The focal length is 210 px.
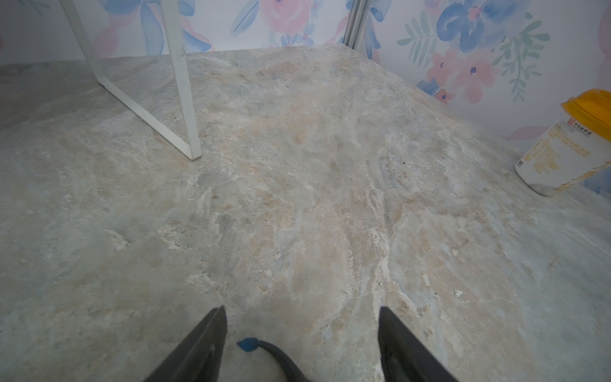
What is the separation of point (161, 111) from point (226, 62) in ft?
0.60

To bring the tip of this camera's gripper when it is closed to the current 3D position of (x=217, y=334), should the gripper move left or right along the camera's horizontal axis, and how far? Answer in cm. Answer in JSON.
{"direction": "left", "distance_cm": 3.2}

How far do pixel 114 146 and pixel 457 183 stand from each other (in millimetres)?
425

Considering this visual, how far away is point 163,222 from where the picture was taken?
0.19 meters

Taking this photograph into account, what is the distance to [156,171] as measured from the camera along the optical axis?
218 millimetres

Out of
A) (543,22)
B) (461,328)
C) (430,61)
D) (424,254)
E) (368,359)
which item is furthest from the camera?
(430,61)

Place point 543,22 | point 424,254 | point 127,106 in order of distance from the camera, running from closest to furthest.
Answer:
point 424,254 < point 127,106 < point 543,22

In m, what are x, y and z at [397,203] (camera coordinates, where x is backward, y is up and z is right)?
(-0.252, -0.008, 0.115)

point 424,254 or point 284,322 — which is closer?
point 284,322

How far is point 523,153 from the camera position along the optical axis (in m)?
0.39

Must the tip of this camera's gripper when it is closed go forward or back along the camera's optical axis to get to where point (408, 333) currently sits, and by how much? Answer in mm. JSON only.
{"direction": "back", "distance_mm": 19}

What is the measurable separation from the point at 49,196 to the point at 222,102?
21.0cm

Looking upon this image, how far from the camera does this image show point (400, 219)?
0.24 m

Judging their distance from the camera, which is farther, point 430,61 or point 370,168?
point 430,61

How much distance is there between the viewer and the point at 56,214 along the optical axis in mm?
174

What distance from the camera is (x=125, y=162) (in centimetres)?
21.8

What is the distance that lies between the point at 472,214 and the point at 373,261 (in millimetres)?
162

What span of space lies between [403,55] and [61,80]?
2.245 ft

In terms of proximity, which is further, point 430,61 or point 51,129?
point 430,61

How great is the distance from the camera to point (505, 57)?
0.42 m

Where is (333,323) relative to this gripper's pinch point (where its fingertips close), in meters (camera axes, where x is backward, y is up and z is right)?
(-0.067, -0.039, 0.025)

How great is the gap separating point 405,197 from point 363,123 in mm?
148

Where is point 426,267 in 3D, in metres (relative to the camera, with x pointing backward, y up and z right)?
(-0.206, -0.065, 0.122)

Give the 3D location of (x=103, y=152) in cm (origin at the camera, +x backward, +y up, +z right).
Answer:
(-22.0, 4.2, -20.4)

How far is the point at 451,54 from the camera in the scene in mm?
487

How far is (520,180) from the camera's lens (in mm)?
331

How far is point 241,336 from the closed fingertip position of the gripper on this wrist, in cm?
7.5
